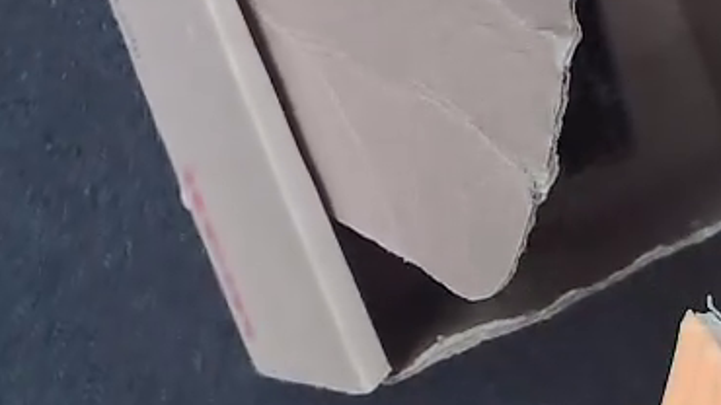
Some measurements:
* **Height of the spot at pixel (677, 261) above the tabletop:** 0 mm
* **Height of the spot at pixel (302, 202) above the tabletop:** 84 mm
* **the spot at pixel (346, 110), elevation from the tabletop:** 90 mm
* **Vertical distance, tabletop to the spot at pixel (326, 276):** 84 mm
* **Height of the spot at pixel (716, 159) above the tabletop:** 0 mm
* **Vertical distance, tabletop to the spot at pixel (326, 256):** 85 mm
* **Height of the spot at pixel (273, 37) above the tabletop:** 87 mm
